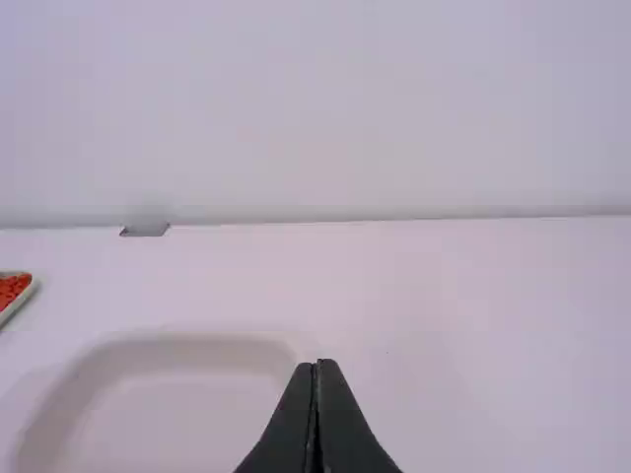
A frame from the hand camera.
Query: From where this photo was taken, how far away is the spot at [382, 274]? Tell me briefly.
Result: The scene depth at the spot at [382, 274] is 18.4 in.
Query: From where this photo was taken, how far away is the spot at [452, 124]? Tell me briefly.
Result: The scene depth at the spot at [452, 124] is 21.0 in.
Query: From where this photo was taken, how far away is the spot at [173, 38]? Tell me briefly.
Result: The scene depth at the spot at [173, 38] is 18.7 in.
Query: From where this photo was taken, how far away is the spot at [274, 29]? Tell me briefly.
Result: The scene depth at the spot at [274, 29] is 18.6 in.
